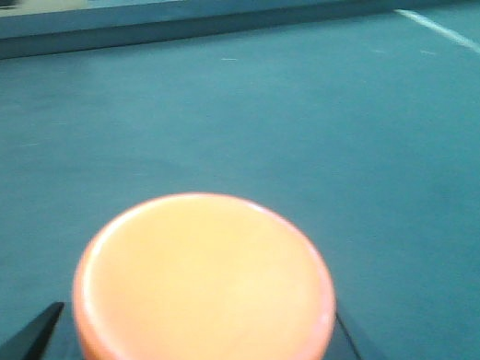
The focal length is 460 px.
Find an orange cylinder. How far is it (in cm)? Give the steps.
Pixel: (204, 295)
Edges: (75, 317), (333, 317)
Size in the image = 333 - 75 = 258 px
Physical size ~ 4.4 cm
Depth = focal length * physical size / size in the image = 460 * 4.4 / 258 = 7.8 cm
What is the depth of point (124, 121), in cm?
69.5
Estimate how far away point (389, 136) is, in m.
0.674
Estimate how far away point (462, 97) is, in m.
0.759
